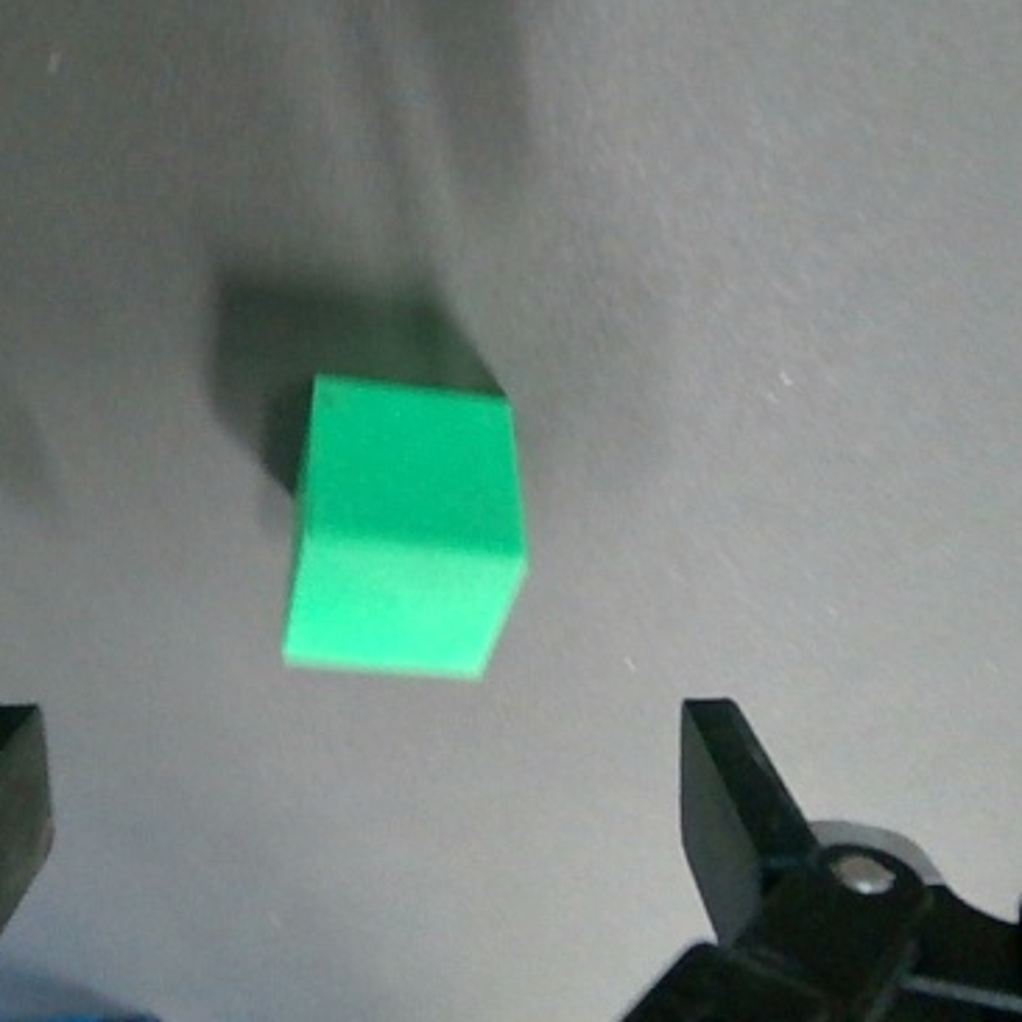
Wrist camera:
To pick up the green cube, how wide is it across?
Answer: 35 mm
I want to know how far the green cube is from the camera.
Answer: 169 mm
